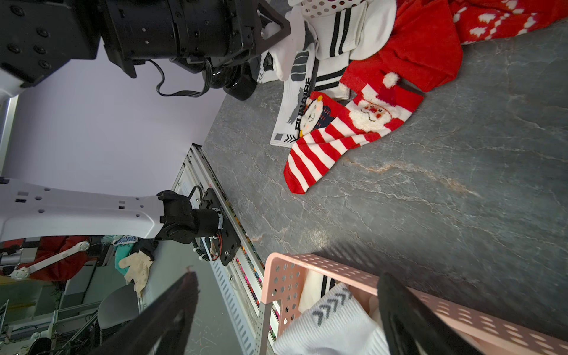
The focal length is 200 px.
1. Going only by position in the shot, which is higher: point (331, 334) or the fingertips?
The fingertips.
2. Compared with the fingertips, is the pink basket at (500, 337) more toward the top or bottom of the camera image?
Bottom.
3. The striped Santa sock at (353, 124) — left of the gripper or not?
No.
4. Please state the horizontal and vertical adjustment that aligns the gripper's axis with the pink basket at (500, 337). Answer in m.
right by 0.147, down by 0.068
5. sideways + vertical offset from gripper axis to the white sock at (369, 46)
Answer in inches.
right by 4.7, up by 4.4
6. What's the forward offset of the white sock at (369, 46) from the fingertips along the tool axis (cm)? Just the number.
26.8
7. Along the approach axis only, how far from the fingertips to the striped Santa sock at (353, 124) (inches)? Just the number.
9.2
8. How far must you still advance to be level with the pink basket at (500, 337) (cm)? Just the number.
1.4
